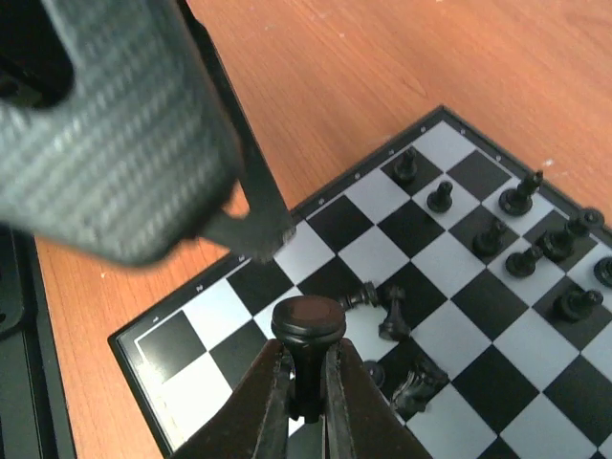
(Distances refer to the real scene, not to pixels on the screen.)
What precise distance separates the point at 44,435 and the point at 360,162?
0.262 metres

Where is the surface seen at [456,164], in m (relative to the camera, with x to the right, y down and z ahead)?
(0.104, -0.043, 0.258)

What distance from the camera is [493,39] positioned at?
1.092ft

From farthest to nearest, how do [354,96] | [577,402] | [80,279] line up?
[354,96] > [80,279] > [577,402]

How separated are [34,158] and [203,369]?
0.199 meters

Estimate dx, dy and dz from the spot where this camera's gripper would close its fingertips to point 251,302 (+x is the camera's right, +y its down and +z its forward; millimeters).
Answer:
(-34, 13, 130)

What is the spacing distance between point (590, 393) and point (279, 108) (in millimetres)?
281

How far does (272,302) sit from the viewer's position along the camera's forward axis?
0.225 meters

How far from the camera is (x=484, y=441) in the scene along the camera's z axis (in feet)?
0.600

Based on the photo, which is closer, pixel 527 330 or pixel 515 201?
pixel 527 330

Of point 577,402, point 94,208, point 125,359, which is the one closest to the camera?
point 94,208

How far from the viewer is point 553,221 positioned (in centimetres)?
23.2

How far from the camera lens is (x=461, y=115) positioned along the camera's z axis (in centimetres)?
29.8

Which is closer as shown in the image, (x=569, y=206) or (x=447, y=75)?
(x=569, y=206)

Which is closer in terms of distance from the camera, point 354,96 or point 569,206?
point 569,206

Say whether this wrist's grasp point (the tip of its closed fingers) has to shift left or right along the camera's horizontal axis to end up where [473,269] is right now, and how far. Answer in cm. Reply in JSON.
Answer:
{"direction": "right", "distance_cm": 9.9}

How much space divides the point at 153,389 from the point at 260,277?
0.086 metres

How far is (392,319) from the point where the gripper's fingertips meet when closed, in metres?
0.115

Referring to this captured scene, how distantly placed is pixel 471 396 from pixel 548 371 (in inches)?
1.70

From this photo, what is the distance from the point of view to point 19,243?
27.5 cm

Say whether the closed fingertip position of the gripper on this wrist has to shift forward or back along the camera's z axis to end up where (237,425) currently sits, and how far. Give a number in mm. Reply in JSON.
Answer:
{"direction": "back", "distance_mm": 41}

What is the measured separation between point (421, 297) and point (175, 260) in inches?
6.49

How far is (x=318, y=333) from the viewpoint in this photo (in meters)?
0.080

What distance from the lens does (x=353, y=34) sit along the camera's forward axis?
352 mm

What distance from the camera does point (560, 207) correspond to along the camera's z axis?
236 mm

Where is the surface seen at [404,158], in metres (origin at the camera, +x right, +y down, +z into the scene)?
(0.066, -0.046, 0.248)

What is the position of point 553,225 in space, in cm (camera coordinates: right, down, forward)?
(15.4, -0.2, 23.1)
